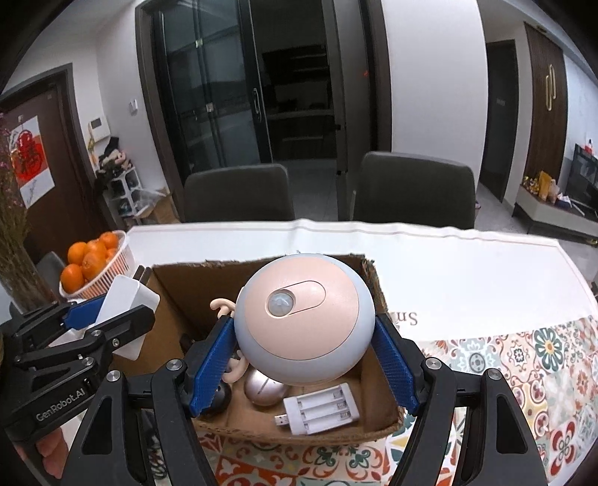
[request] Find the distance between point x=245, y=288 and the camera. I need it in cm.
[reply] about 11.3 cm
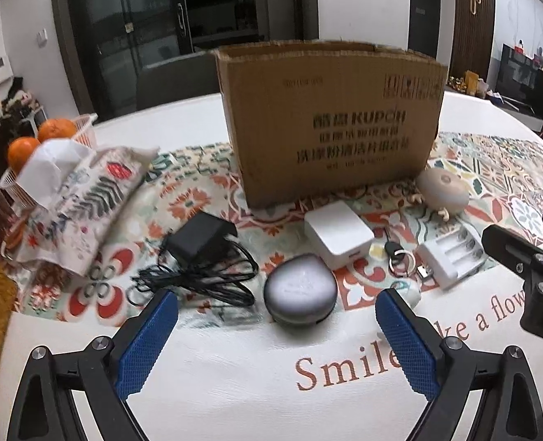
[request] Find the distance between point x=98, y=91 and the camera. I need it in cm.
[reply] about 124.3 cm
